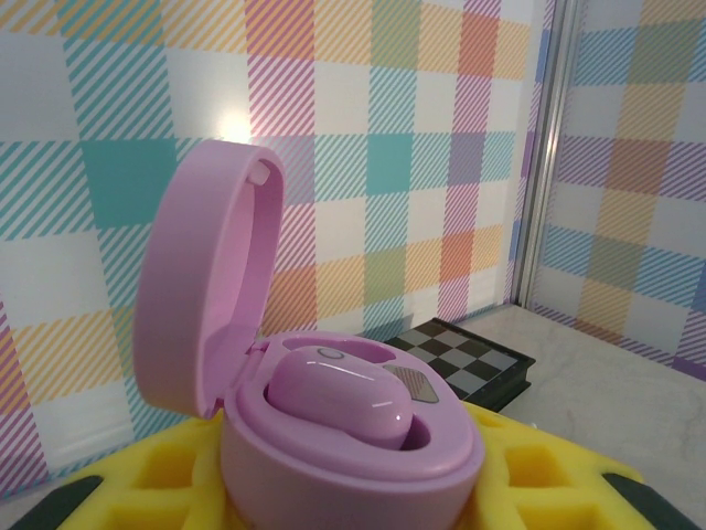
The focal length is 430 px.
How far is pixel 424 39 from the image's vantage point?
2.026 ft

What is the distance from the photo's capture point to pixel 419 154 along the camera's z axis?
67.6 cm

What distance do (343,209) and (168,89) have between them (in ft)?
0.882

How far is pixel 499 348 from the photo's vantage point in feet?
2.107

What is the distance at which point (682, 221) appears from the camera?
2.296 ft

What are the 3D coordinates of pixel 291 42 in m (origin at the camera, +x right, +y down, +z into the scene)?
(-0.065, -0.263, 0.506)

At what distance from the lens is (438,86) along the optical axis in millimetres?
659

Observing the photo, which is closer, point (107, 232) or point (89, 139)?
point (89, 139)

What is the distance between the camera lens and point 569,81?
79.6 centimetres

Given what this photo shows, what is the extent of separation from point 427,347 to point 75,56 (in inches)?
21.42

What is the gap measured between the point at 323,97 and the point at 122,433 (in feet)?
1.566

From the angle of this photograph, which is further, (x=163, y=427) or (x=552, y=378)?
(x=552, y=378)

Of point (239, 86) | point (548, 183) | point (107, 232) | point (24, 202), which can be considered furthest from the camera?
point (548, 183)

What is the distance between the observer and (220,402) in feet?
0.210

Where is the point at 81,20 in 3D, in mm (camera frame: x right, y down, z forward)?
(-240, -222, 387)

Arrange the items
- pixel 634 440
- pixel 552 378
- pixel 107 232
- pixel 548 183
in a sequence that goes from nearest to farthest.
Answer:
pixel 107 232 < pixel 634 440 < pixel 552 378 < pixel 548 183

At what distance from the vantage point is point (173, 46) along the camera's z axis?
436 millimetres

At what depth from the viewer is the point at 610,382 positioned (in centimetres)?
63.7

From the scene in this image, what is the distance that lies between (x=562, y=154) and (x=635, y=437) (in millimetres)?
532

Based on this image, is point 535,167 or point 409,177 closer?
point 409,177

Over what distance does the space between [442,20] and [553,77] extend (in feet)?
0.970

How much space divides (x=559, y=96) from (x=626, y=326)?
0.444 meters

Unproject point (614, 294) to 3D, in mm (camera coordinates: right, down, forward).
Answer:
(503, 52, 805)
